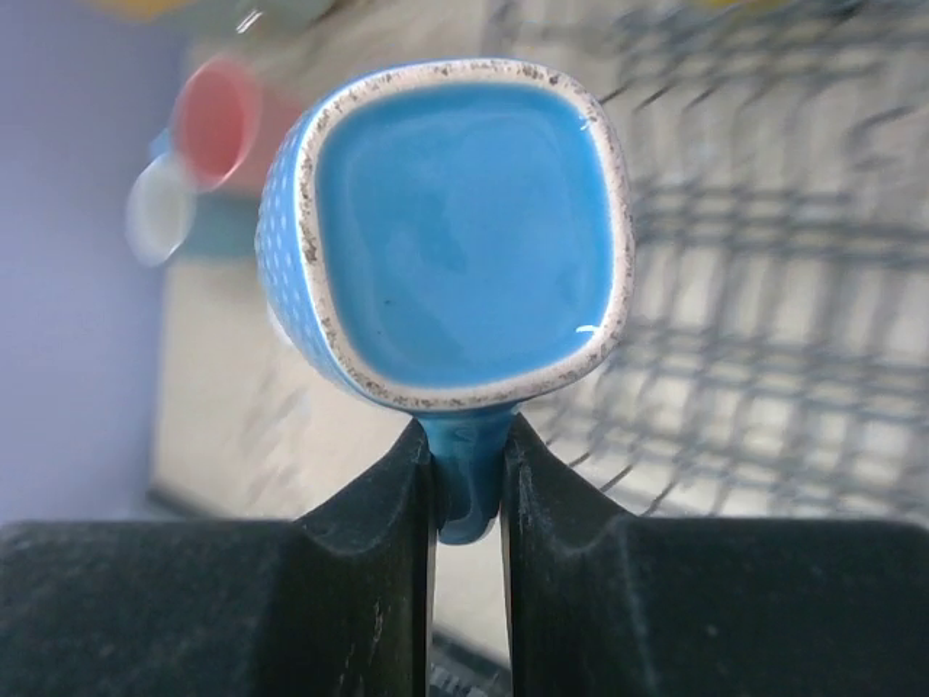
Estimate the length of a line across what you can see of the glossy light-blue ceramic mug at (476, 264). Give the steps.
Actual size: about 5.3 cm
Endpoints: (344, 88), (566, 384)
Size in pixels = sqrt((566 - 344)^2 + (384 - 88)^2) = 370 px
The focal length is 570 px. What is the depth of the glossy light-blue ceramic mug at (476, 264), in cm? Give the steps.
Depth = focal length * actual size / size in pixels = 570 * 5.3 / 370 = 8.2 cm
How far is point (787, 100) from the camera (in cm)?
33.0
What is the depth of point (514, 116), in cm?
8.1
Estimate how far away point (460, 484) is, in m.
0.112
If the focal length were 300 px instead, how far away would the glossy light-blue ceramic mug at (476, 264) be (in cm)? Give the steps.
Depth = focal length * actual size / size in pixels = 300 * 5.3 / 370 = 4.3 cm
